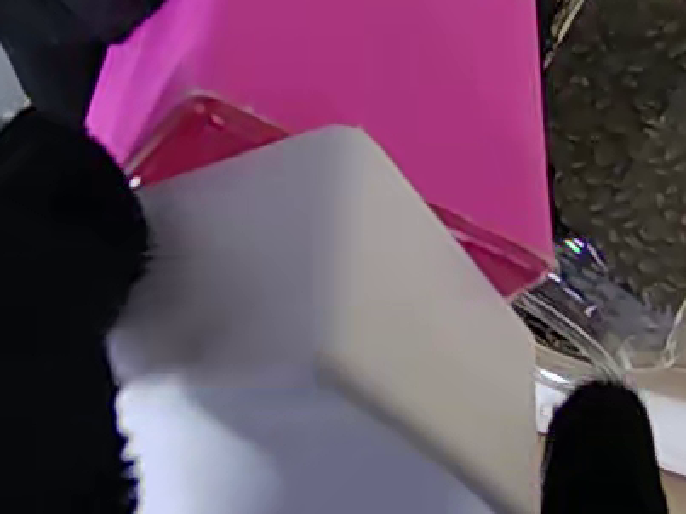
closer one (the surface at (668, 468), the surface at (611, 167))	surface at (611, 167)
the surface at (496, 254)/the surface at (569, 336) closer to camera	surface at (496, 254)
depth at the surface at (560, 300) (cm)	31.6
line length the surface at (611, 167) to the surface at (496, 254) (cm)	18.8
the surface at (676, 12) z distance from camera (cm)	33.2
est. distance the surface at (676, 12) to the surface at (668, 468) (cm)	40.4
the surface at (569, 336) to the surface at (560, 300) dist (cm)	2.1
